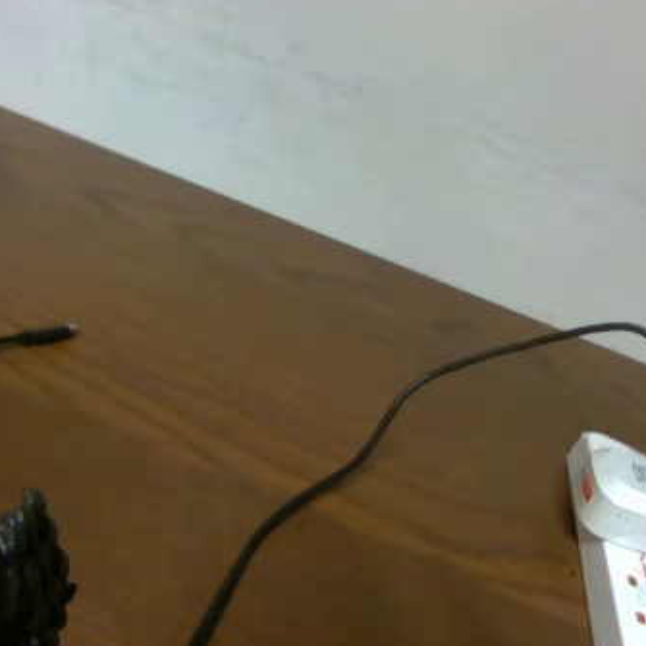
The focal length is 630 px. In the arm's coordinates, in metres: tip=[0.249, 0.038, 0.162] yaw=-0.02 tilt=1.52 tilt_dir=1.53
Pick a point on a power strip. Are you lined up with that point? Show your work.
Power strip: pixel (623, 511)
Going straight down, the gripper lands: below the picture
Error right in the picture ≈ 0.181 m
Error up in the picture ≈ 0.174 m
Picture right, in the arm's axes = (cos(yaw), sin(yaw)) = (cos(-0.02), sin(-0.02)) = (1.000, -0.020)
Picture up, in the arm's axes = (-sin(yaw), cos(yaw)) = (0.020, 1.000)
Move = error right × picture right + error up × picture up = 0.181 × (1.000, -0.020) + 0.174 × (0.020, 1.000) = (0.184, 0.170) m
Target = tip + move = (0.249, 0.038) + (0.184, 0.170) = (0.433, 0.208) m
Length of the move = √(0.184² + 0.170²) = 0.251 m
Lined up (within 0.02 m)? 0.251 ≥ 0.02, so no
